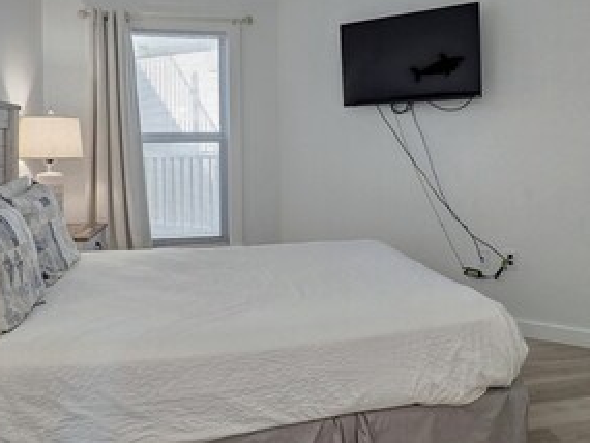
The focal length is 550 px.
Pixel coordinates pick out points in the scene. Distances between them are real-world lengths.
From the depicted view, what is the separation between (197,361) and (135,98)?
260cm

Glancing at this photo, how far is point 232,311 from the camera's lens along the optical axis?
1.92 meters

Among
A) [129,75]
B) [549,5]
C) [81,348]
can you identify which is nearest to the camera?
[81,348]

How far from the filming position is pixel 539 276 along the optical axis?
337 centimetres

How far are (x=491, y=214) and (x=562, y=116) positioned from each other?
73 centimetres

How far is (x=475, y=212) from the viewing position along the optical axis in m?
3.52

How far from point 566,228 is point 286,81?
7.11 feet

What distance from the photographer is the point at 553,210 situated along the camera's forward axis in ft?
10.7

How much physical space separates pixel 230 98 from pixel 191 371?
275 centimetres

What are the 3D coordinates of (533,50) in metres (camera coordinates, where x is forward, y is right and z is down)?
(3.17, 1.45, -1.05)

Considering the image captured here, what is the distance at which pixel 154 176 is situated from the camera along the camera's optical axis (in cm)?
412

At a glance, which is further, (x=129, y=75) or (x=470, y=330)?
(x=129, y=75)

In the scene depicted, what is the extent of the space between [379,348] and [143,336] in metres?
0.72

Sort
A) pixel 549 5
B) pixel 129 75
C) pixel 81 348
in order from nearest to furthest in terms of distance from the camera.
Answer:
1. pixel 81 348
2. pixel 549 5
3. pixel 129 75

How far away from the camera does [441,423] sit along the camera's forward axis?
189 centimetres

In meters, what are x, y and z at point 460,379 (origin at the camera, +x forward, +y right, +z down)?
(1.83, 0.54, 0.49)

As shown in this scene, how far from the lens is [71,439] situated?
162 centimetres

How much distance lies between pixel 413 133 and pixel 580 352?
163 centimetres

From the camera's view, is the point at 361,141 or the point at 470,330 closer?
the point at 470,330

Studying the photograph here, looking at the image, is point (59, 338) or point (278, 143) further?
point (278, 143)

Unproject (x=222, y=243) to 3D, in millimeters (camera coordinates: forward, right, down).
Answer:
(4252, -543, 134)

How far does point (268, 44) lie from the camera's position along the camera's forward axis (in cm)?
402

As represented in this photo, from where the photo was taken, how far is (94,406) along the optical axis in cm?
161
